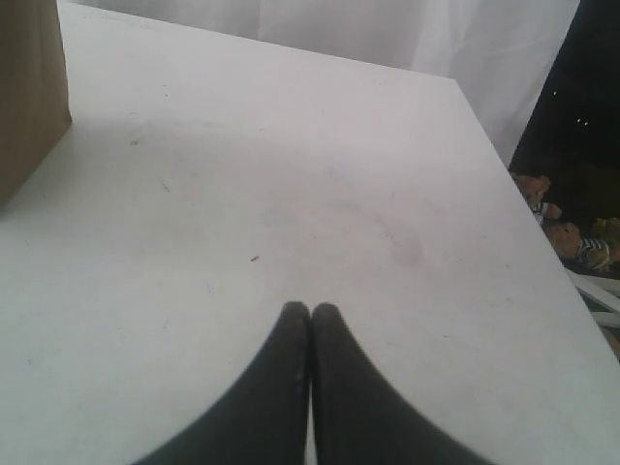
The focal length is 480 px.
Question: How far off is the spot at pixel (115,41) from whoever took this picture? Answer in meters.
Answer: About 0.589 m.

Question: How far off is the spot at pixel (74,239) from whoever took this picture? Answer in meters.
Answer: About 0.330 m.

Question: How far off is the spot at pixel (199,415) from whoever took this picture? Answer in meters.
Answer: About 0.254 m.

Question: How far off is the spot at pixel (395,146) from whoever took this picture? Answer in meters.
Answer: About 0.531 m.

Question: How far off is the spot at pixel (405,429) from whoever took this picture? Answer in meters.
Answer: About 0.067 m.

